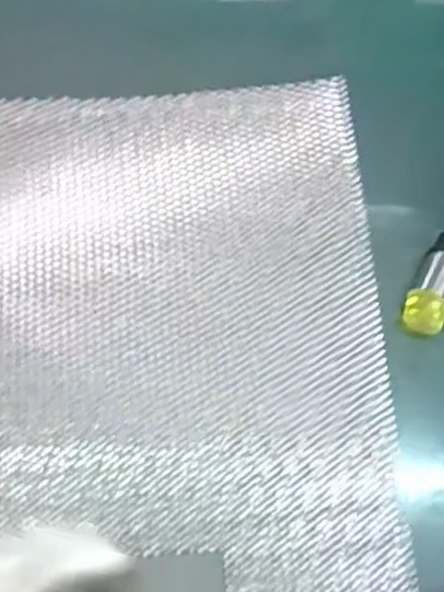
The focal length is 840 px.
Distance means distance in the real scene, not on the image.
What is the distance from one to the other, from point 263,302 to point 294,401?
0.206 ft

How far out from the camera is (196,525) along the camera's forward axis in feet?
1.520

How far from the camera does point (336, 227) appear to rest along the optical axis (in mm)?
519

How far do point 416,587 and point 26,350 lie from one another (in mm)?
253

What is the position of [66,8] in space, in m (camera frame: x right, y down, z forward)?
(-0.153, -0.280, 0.835)

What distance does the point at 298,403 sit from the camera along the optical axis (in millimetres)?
492

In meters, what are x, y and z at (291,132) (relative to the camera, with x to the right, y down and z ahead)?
(0.044, -0.104, 0.548)

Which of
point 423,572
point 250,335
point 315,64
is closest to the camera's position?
point 423,572

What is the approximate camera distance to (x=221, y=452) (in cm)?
48.2

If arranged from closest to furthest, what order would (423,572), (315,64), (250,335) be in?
(423,572) → (250,335) → (315,64)

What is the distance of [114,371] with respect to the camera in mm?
490

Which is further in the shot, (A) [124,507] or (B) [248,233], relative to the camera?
(B) [248,233]

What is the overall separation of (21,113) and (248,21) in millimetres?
330

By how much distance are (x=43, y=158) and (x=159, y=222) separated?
8.6cm

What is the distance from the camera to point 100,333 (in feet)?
1.635

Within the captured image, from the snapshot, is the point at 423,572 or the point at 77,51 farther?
the point at 77,51

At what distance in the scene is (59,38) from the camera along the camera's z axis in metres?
0.854

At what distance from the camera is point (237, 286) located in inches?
20.28

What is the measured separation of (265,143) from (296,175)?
31 mm

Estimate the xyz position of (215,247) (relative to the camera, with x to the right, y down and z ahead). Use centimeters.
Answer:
(-0.4, -2.9, 52.3)

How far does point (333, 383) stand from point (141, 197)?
165mm

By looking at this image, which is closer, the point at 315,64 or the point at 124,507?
the point at 124,507

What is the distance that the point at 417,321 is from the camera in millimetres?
506
